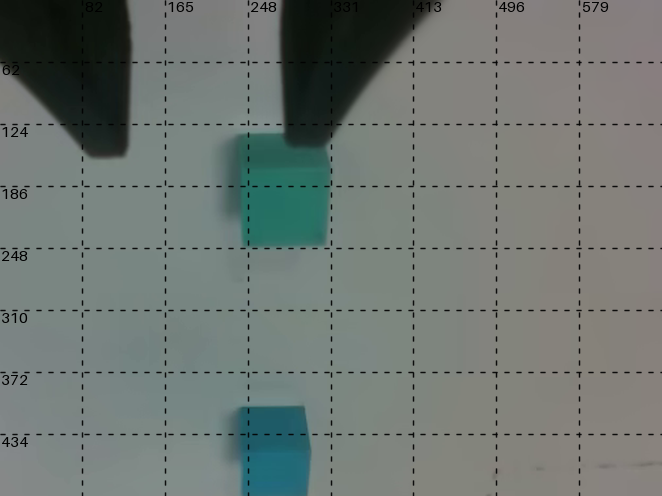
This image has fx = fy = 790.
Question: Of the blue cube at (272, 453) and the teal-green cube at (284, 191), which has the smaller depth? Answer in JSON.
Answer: {"value": "teal-green cube"}

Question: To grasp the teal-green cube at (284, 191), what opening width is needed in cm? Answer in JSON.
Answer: {"value_cm": 4.1}

